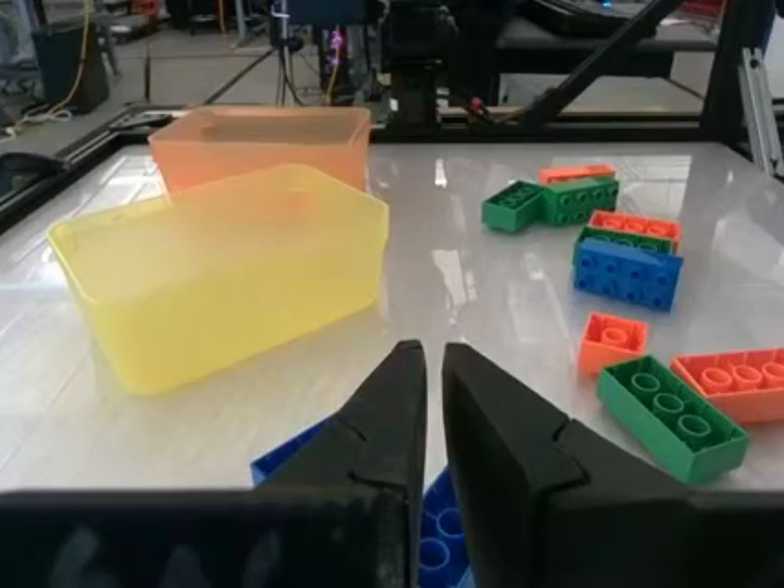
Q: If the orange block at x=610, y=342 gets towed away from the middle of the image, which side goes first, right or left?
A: right
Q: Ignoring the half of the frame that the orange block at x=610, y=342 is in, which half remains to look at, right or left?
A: left
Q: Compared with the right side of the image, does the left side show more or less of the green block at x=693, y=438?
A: less
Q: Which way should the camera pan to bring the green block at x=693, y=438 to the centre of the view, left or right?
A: right
